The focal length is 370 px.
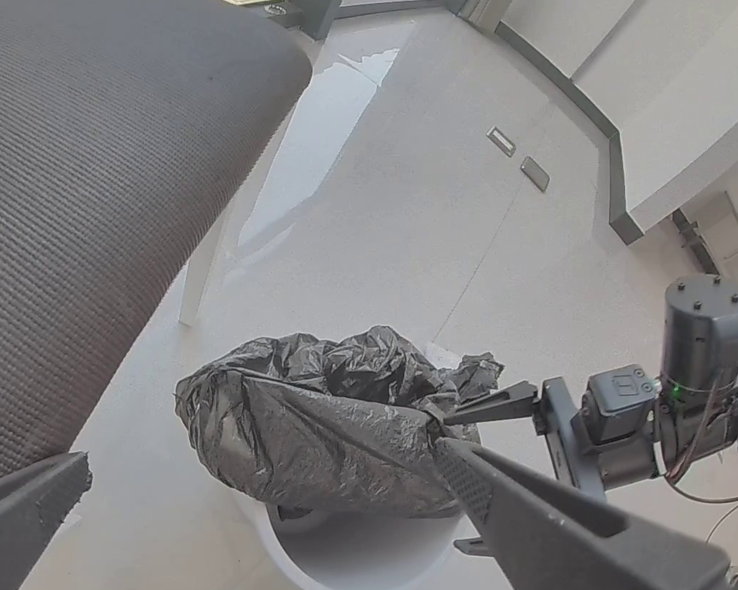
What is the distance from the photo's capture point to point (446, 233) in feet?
2.94

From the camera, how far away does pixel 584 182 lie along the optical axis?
5.220 feet

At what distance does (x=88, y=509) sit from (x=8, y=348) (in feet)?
1.52

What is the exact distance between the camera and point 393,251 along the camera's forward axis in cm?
78.3

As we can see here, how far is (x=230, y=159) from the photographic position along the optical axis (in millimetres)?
129

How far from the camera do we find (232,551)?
422 millimetres

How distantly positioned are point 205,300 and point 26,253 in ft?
1.64

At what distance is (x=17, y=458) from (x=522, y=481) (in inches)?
4.76

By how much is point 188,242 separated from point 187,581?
495 mm

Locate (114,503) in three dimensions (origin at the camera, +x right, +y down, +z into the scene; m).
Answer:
(-0.300, 0.278, 0.364)

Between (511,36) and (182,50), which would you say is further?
(511,36)

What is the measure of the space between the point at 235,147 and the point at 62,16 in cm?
11.4

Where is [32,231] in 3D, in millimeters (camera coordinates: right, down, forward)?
(-91, -17, 74)

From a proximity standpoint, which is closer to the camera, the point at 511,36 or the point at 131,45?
the point at 131,45

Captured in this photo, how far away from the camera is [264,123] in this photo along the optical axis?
15.0cm

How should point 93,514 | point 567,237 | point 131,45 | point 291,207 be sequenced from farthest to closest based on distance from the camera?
point 567,237 > point 291,207 > point 93,514 > point 131,45

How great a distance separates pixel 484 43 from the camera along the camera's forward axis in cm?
193.4

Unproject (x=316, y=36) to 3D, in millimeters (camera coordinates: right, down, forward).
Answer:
(-122, -832, 1042)

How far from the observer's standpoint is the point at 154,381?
453mm

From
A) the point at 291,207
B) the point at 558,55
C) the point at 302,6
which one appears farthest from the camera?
the point at 558,55

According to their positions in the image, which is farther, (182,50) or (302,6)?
(302,6)

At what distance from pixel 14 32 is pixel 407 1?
78.26 inches

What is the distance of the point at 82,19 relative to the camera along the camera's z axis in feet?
0.36
